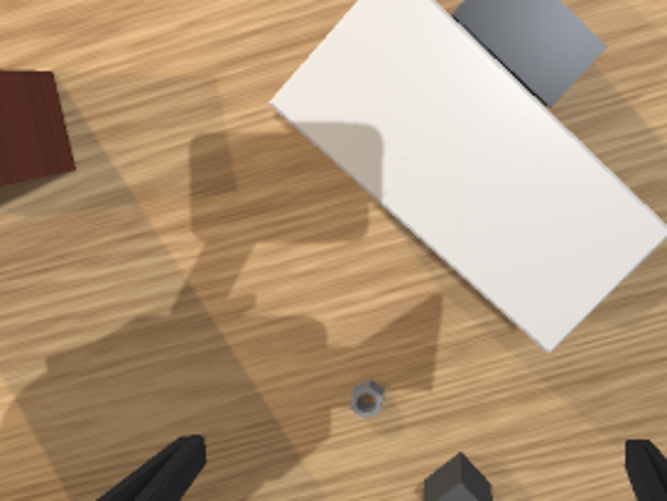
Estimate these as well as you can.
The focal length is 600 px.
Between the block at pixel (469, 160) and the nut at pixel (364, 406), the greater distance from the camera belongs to the nut.
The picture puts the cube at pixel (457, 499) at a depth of 9.9 inches.
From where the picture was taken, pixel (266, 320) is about 10.7 inches away.
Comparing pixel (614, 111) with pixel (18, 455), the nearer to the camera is pixel (614, 111).
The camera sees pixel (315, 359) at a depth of 10.7 inches.
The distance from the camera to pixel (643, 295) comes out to 9.2 inches.
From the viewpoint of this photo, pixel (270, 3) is 9.3 inches away.
